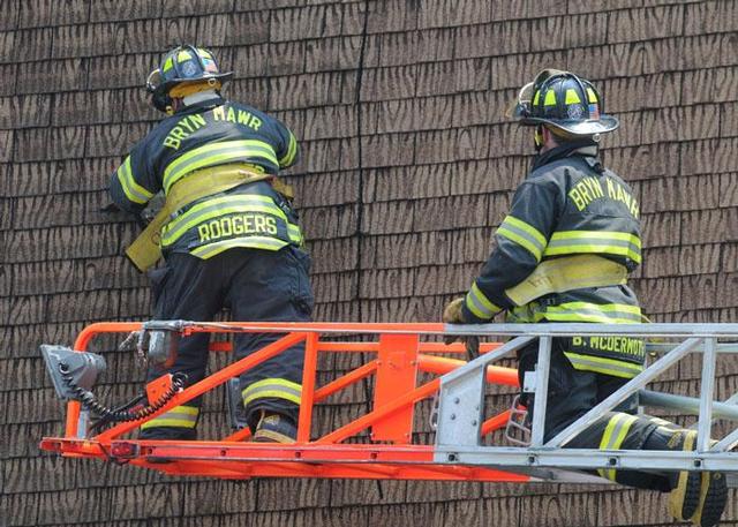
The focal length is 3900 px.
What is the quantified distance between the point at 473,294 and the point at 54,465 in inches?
178

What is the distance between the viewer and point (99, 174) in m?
19.8

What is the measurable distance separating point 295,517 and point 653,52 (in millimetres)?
2823

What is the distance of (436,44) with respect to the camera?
1927cm

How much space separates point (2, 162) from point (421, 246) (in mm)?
2453

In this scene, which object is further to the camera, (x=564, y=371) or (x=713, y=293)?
(x=713, y=293)

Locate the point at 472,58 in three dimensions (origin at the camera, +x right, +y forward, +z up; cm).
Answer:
(51, 1911, 101)

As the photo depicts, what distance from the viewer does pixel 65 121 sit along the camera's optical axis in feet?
65.6

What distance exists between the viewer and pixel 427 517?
729 inches

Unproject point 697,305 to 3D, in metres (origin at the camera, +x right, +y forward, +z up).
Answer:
(1.53, 18.14, -0.19)

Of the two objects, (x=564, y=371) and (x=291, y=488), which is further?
(x=291, y=488)

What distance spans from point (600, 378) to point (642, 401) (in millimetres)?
457

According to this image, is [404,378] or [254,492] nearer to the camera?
[404,378]

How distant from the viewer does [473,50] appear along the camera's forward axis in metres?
19.1

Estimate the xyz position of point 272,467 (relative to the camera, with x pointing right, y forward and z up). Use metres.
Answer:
(-0.42, 16.91, -0.88)

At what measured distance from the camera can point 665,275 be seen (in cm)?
1825

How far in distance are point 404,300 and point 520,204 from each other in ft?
12.0

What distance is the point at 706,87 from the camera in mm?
18344

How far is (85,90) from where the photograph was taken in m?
20.0

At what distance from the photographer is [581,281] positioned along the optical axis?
1538cm

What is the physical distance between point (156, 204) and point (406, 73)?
57.0 inches
